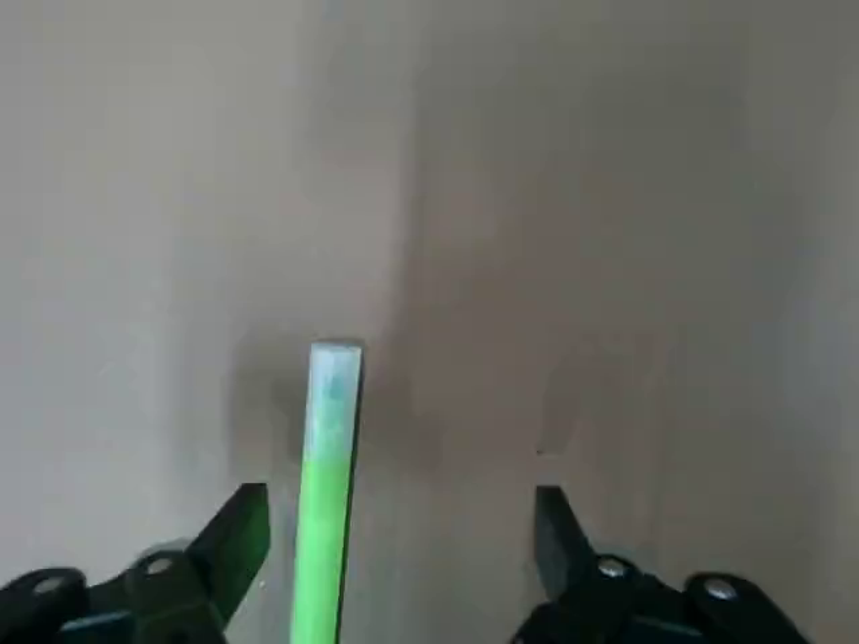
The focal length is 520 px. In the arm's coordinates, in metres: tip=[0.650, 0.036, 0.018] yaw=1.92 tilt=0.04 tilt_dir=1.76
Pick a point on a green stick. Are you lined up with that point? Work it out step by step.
Green stick: at (325, 490)
Where the gripper would land: (405, 482)
Gap right in the image ≈ -0.024 m
Gap up in the image ≈ 0.002 m
Image right, in the arm's axes = (cos(yaw), sin(yaw)) = (cos(1.92), sin(1.92)) = (-0.342, 0.940)
Image up, in the arm's axes = (-sin(yaw), cos(yaw)) = (-0.940, -0.342)
Move = gap right * image right + gap up * image up = -0.024 * (-0.342, 0.940) + 0.002 * (-0.940, -0.342) = (0.006, -0.023) m
New position = tip + move = (0.650, 0.036) + (0.006, -0.023) = (0.656, 0.013) m
Distance to move = sqrt(0.006^2 + (-0.023)^2) = 0.024 m
Lined up (within 0.02 m)? 0.024 >= 0.02, so no
